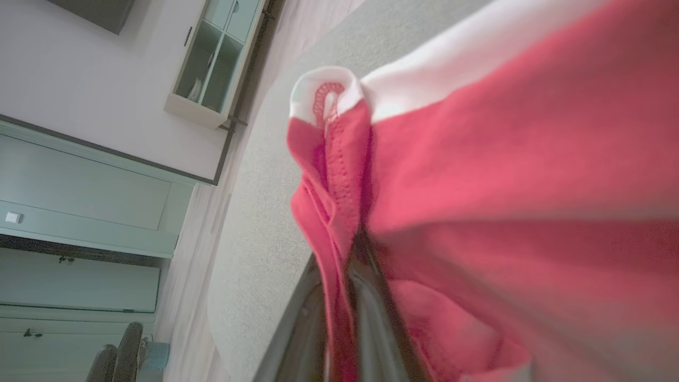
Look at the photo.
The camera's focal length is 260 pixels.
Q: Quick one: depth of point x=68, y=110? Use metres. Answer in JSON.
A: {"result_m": 1.566}
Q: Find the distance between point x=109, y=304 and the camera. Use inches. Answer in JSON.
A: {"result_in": 96.8}
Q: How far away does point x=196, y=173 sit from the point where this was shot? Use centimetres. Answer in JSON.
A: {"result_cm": 202.9}
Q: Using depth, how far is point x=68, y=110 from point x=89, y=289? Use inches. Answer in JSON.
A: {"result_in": 67.7}
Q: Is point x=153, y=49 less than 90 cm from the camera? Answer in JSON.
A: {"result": false}
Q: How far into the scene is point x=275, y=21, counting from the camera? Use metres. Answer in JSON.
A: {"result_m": 2.071}
